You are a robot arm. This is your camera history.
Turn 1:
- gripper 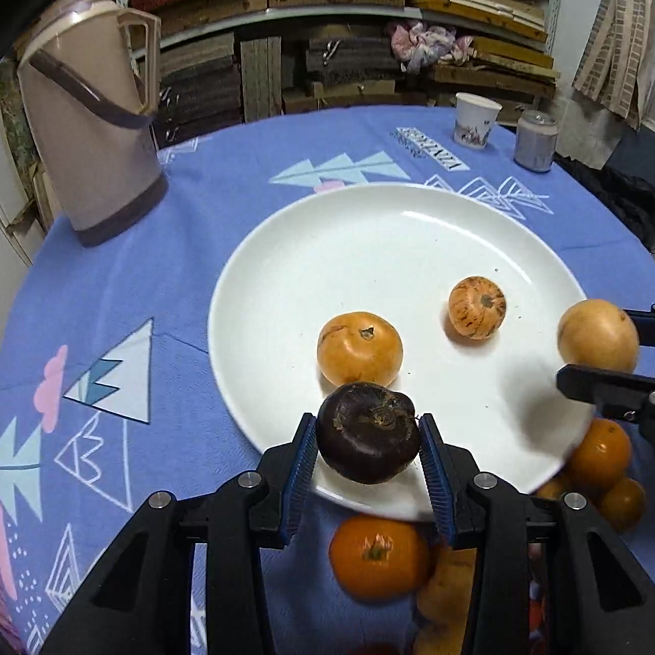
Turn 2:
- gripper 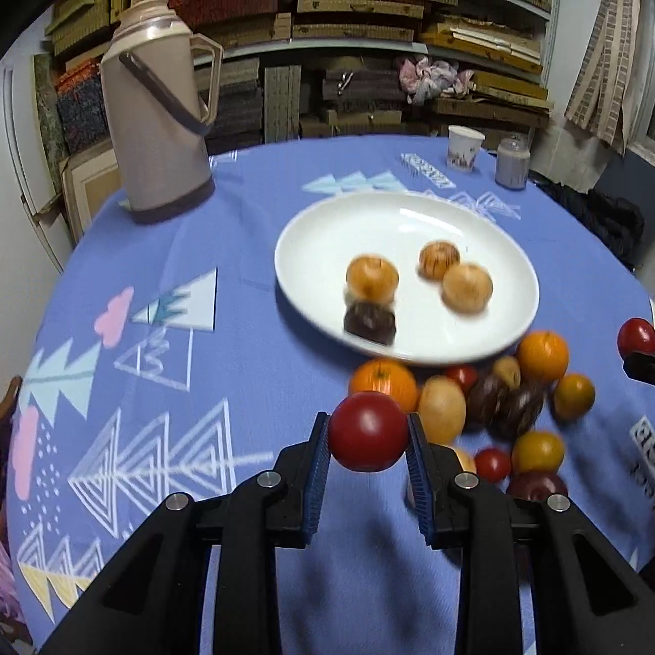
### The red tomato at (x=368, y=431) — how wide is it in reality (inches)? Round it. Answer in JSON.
{"value_in": 1}

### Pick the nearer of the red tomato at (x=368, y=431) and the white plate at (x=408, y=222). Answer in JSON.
{"value": "red tomato"}

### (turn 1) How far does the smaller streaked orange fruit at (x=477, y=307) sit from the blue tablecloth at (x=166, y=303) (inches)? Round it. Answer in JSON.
{"value_in": 9}

